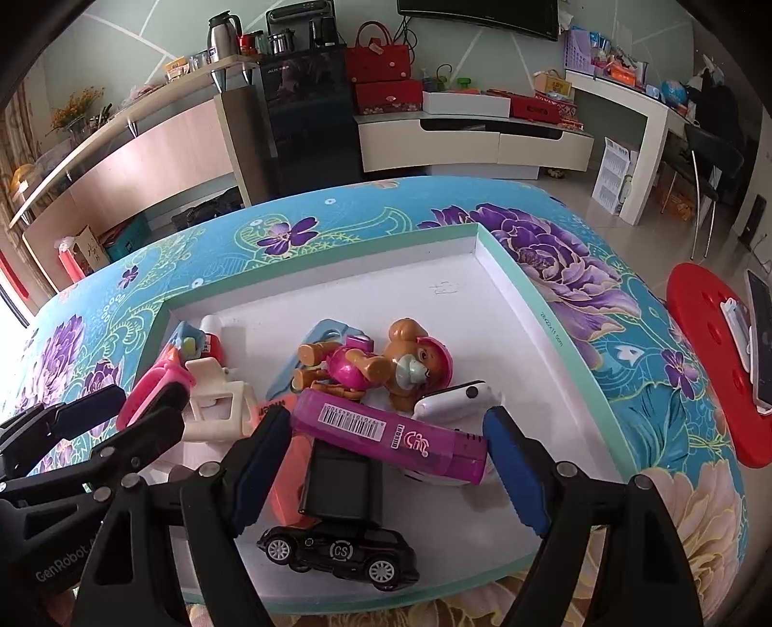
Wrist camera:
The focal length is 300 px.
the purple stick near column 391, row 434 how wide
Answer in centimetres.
The width of the purple stick near column 391, row 434 is 2.0 cm.
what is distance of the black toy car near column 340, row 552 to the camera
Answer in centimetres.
The black toy car near column 340, row 552 has a depth from the camera of 9.6 cm.
